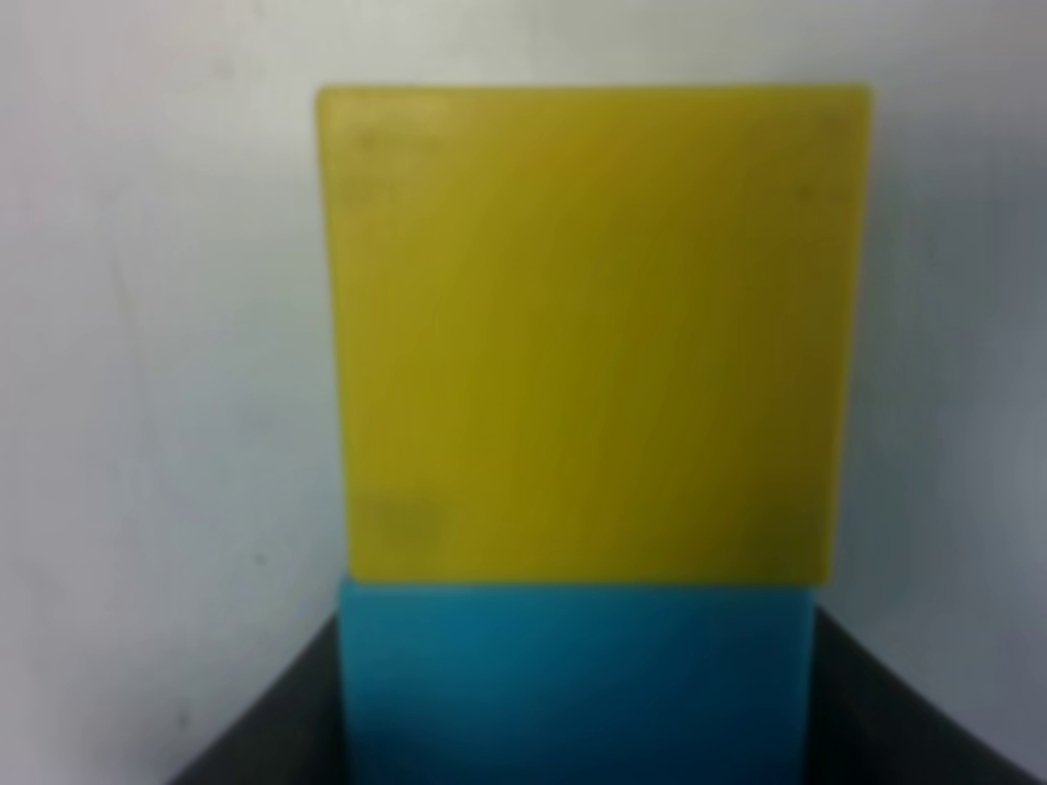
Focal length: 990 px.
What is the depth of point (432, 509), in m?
0.087
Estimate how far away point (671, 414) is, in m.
0.083
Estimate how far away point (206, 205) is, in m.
0.111
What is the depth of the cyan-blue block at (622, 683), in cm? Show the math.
Actual size ~ 4.3 cm
Edges: (346, 683), (807, 683)
Apparent size = 807 - 346 = 461 px
Depth = focal length * actual size / apparent size = 990 * 4.3 / 461 = 9.2 cm
